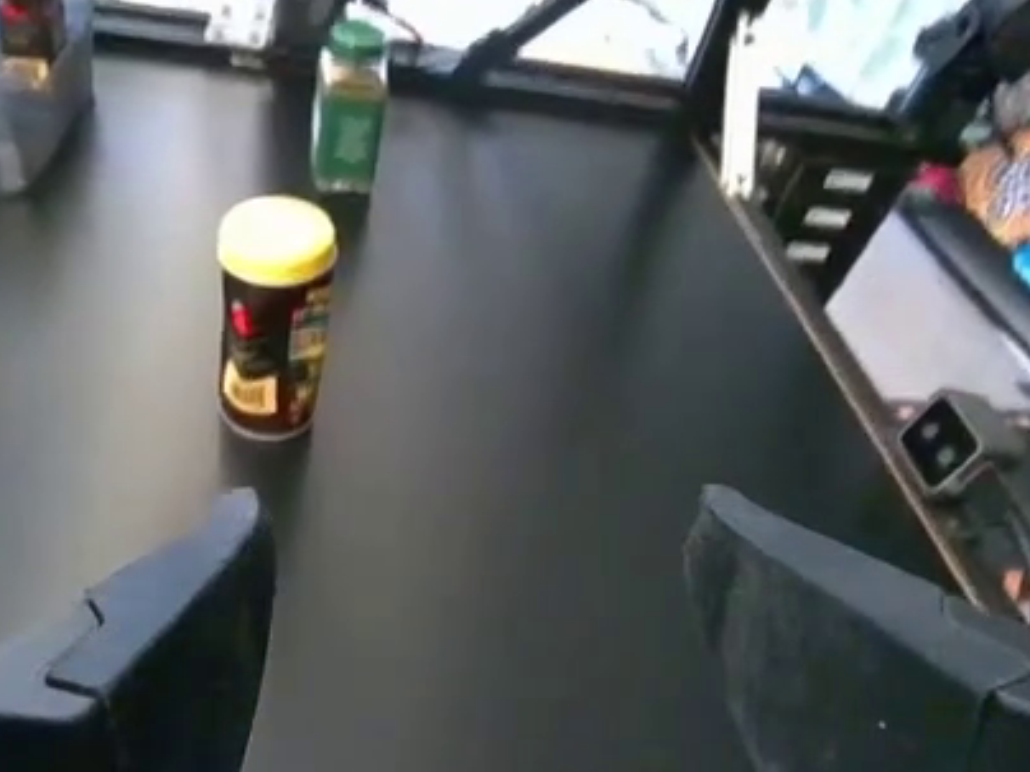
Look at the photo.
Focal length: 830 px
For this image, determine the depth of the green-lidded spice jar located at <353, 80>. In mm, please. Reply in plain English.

526 mm from the camera.

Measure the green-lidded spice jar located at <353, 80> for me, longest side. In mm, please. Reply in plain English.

close to 111 mm

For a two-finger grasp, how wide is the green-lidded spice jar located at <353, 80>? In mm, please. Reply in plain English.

Best guess: 43 mm.

